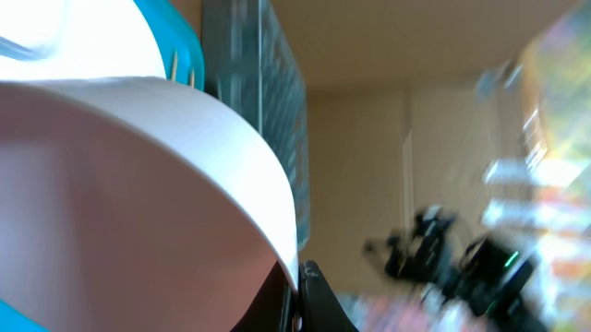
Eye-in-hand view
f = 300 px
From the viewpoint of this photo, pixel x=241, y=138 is 3.6 inches away.
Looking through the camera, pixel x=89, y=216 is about 4.9 inches away.
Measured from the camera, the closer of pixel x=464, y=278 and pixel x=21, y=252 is pixel x=21, y=252.
